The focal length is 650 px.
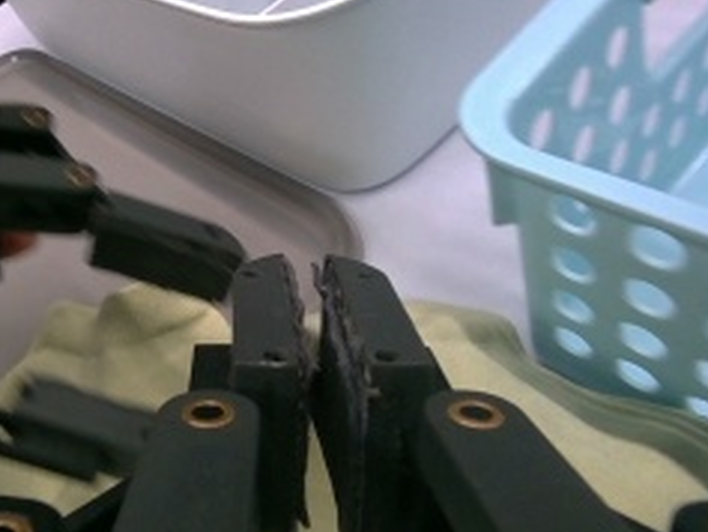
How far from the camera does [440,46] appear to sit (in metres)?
0.212

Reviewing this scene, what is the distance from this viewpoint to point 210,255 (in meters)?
0.162

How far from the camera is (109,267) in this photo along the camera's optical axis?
16.5 cm

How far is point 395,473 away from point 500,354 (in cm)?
10.0

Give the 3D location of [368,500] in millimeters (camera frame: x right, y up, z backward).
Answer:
(1, -28, -78)

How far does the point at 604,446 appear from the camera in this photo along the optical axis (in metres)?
0.129

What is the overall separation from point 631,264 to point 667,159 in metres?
0.087

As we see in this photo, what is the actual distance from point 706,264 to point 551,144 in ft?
0.148

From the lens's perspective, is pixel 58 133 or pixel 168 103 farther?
pixel 58 133

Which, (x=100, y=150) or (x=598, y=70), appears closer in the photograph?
(x=598, y=70)

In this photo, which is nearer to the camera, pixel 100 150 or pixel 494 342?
pixel 494 342

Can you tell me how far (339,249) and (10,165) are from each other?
109 millimetres

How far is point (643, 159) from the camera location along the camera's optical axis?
7.30 inches

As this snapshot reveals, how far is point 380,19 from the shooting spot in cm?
18.7

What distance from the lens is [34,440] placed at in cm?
12.1

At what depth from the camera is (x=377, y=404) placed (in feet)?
0.250

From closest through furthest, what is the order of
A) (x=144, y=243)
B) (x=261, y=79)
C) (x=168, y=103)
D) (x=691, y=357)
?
(x=691, y=357)
(x=144, y=243)
(x=261, y=79)
(x=168, y=103)

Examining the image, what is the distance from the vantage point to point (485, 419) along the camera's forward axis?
0.071m

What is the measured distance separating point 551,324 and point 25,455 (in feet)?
0.398

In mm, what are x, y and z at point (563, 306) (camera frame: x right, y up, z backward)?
(45, -9, -153)

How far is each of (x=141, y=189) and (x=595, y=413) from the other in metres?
0.197

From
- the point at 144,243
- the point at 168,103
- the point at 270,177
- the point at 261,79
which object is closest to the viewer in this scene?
the point at 144,243

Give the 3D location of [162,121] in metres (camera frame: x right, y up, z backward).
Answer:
(-0.089, 0.067, -0.291)
